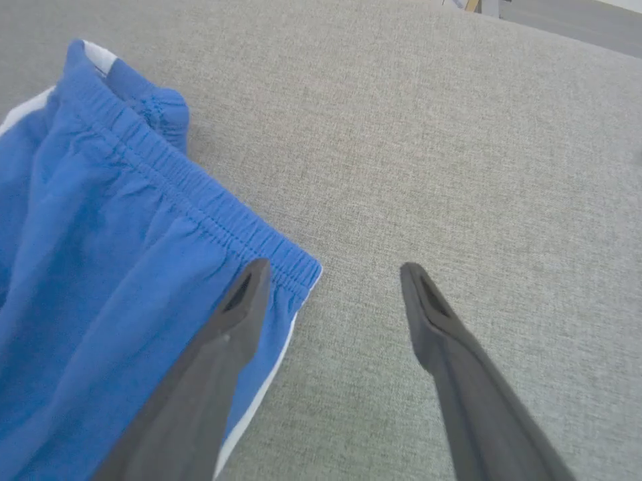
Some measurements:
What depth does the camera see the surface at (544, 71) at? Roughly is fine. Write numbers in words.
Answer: two hundred twenty-seven millimetres
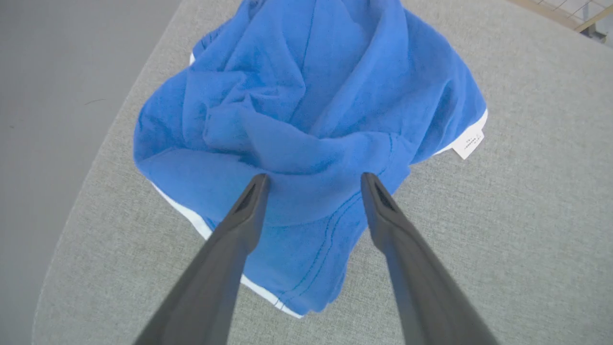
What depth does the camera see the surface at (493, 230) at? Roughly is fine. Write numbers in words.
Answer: one hundred sixty-eight millimetres
